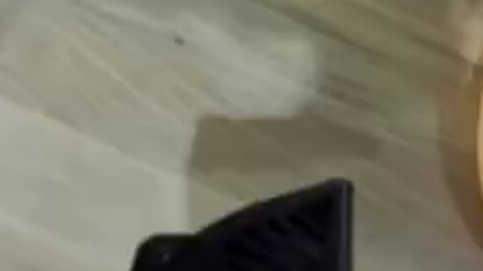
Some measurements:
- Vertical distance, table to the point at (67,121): 0mm
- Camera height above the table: 317mm
